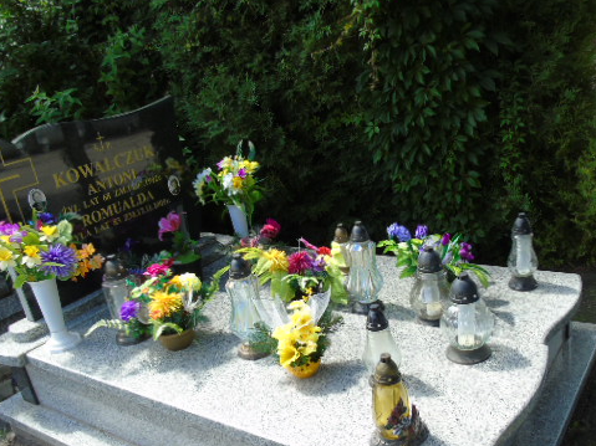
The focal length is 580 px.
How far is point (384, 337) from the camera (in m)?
1.637
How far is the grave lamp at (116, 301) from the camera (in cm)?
217.4
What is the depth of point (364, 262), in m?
2.085
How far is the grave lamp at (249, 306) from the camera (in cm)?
194.9
